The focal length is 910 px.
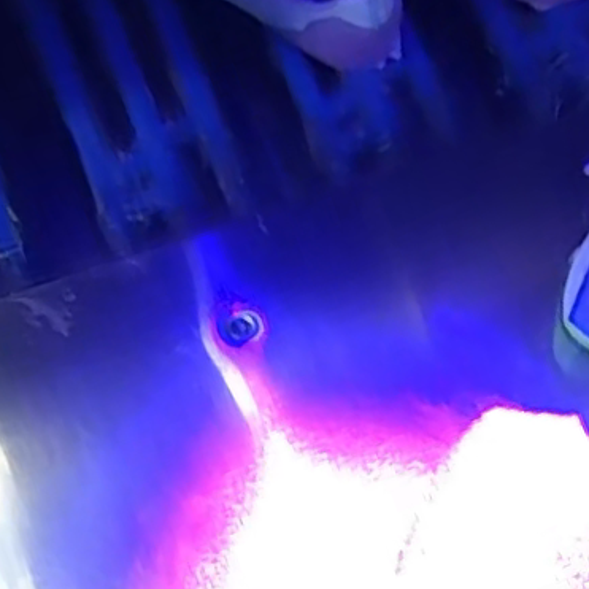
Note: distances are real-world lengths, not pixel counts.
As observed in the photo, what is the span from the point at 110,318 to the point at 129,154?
13.6cm

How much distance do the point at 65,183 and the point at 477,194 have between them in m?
0.259

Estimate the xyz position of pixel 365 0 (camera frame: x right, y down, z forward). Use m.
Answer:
(0.044, -0.168, 0.566)

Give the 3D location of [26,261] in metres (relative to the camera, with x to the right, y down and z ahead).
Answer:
(-0.162, -0.017, 0.582)

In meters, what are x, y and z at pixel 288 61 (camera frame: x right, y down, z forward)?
(-0.002, -0.151, 0.638)

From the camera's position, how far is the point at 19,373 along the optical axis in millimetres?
511

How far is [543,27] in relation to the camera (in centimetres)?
64.5

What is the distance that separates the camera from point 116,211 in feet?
1.948

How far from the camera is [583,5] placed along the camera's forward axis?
648mm

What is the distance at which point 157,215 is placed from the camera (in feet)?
1.927

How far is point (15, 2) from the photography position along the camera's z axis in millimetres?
671

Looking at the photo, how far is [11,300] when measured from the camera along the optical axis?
0.528m

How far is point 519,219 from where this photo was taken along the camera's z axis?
55.4cm

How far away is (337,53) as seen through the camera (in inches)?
24.65
